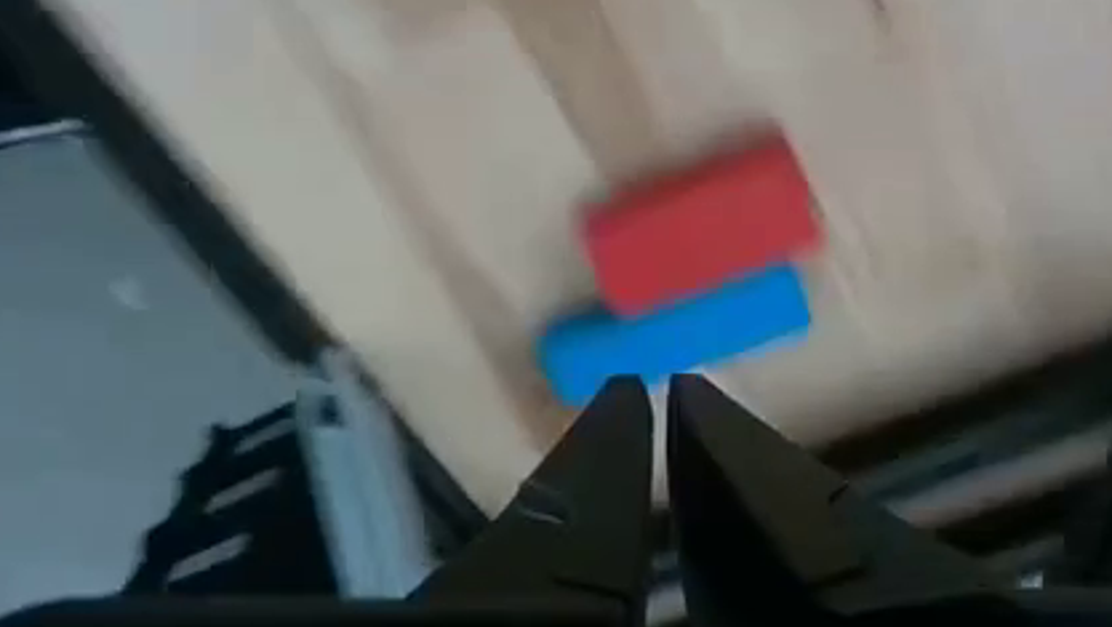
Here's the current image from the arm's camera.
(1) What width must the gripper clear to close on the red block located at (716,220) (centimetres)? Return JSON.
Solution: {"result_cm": 3.1}
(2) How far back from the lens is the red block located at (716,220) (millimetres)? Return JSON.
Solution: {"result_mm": 226}
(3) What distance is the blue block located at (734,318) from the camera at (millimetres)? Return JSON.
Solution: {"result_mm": 241}
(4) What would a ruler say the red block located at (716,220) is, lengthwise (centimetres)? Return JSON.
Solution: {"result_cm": 5.8}
